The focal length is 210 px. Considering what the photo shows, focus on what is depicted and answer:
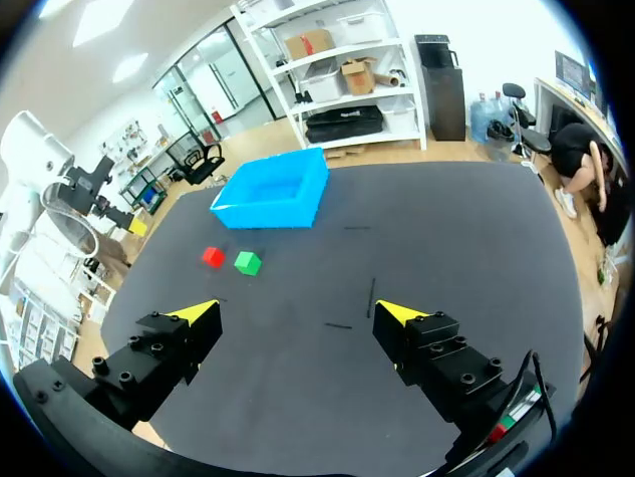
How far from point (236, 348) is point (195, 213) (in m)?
0.492

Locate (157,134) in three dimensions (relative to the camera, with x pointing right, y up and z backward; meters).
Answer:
(-3.022, 1.987, -2.838)

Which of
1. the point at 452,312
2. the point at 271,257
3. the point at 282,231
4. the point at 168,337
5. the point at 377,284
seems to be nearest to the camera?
the point at 168,337

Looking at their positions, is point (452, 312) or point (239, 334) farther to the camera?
point (239, 334)

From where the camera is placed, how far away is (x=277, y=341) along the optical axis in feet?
0.882

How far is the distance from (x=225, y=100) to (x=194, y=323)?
4294mm

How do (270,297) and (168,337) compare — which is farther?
(270,297)

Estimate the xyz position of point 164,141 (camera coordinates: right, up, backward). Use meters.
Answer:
(-2.925, 1.863, -2.973)

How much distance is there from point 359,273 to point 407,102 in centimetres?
178.4

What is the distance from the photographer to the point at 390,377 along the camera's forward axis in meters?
0.196

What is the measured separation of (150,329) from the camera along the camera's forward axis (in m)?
0.057

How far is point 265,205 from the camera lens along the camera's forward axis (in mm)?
359

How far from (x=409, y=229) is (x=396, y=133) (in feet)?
5.242

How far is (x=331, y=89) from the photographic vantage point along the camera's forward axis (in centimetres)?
132.0

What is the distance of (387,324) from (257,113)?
410.6 cm

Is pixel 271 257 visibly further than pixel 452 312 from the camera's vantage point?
Yes

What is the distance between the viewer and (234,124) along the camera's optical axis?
11.384 feet

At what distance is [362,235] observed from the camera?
337mm

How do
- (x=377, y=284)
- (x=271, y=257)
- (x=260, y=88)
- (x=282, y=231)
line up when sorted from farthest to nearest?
1. (x=260, y=88)
2. (x=282, y=231)
3. (x=271, y=257)
4. (x=377, y=284)

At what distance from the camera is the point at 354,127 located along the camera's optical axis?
5.349ft

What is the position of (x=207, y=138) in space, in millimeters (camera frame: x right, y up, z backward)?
(-2197, 2016, -3509)

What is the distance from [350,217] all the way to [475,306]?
0.253 meters

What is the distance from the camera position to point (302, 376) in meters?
0.228
